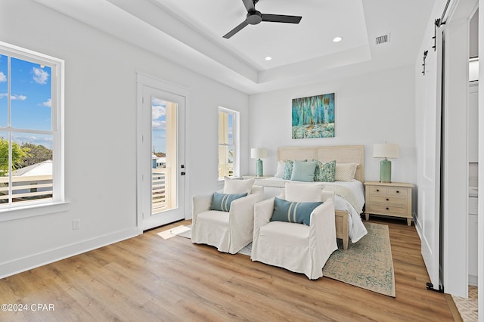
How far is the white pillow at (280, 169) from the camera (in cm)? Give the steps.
Endpoints: (282, 160), (278, 177)
Actual span ≈ 40.0 cm
Span in pixels = √((282 − 278)² + (177 − 160)²) = 17 px
Focal length ≈ 240 px
Depth = focal length × actual span / span in pixels = 240 × 40.0 / 17 = 564.7 cm
